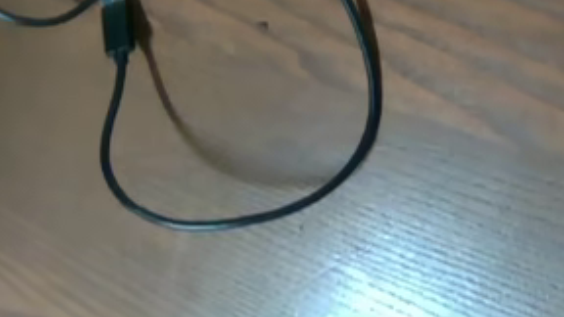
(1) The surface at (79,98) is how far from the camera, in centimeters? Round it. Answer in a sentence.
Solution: The range from the camera to the surface at (79,98) is 37 cm.
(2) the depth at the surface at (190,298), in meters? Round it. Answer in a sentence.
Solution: Seen from the camera, the surface at (190,298) lies at a depth of 0.35 m.
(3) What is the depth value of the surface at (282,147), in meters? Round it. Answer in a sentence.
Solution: The distance from the camera to the surface at (282,147) is 0.31 m.
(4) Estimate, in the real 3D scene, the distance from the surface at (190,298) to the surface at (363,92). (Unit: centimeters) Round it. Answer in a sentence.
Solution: The surface at (190,298) and the surface at (363,92) are 15 cm apart.
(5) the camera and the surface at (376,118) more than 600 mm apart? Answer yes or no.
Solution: No
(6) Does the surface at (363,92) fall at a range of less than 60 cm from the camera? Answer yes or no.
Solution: Yes
